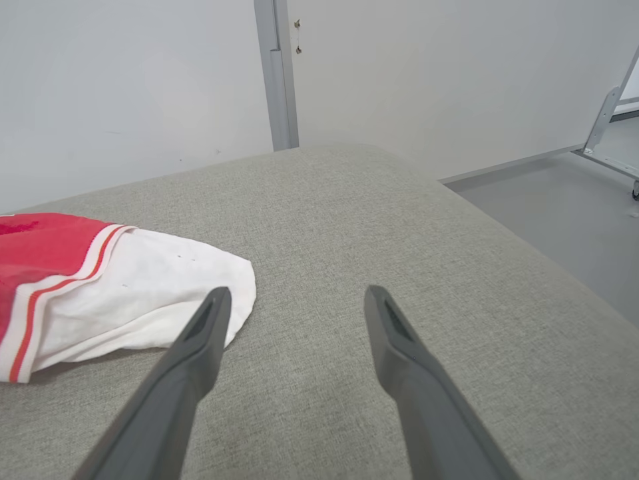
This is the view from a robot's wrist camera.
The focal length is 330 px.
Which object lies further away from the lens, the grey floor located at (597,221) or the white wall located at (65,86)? The grey floor is farther.
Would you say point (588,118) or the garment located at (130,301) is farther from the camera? Point (588,118) sits farther back.
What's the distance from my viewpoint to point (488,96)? It's roughly 81.6 cm from the lens.
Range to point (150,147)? It's roughly 49.8 cm from the lens.
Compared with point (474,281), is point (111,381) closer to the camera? Yes.
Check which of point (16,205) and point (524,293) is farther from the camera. Point (16,205) is farther.
